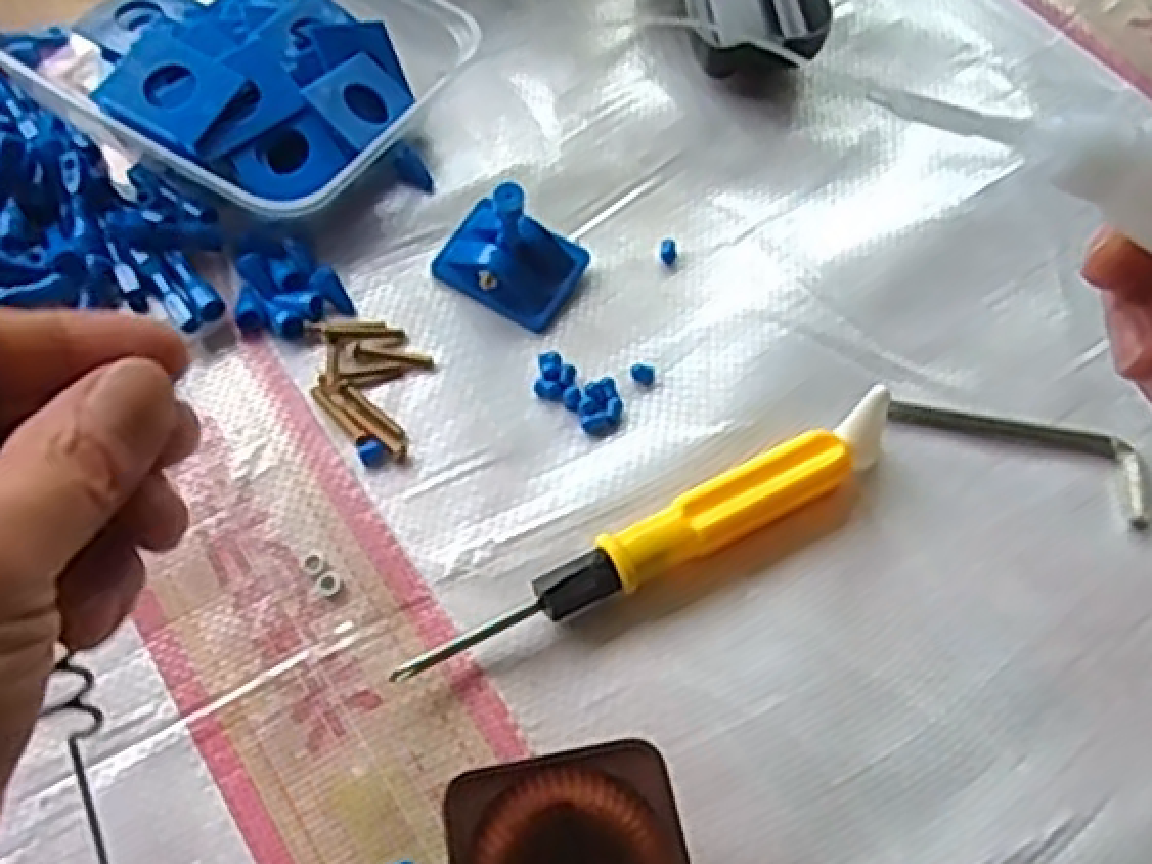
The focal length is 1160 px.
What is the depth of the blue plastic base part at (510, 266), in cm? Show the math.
Endpoints: (462, 221), (568, 305)
True span ~ 4.5 cm
Span in the image = sqrt((568 - 462)**2 + (305 - 221)**2) = 135 px
Depth = focal length * true span / span in the image = 1160 * 4.5 / 135 = 38.7 cm
